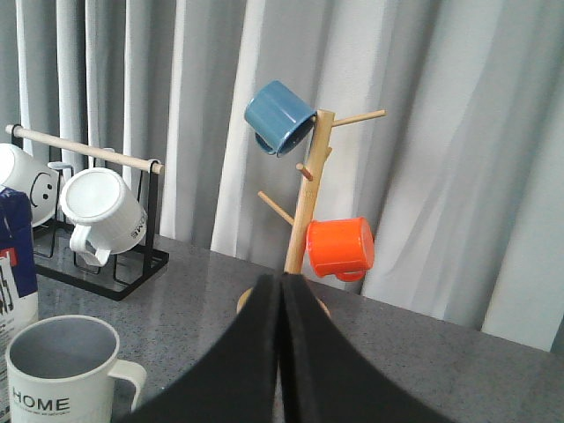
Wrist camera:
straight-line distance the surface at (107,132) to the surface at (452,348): 660 millimeters
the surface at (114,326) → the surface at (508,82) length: 584 millimeters
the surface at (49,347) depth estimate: 377 millimeters
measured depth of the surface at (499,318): 652 millimeters
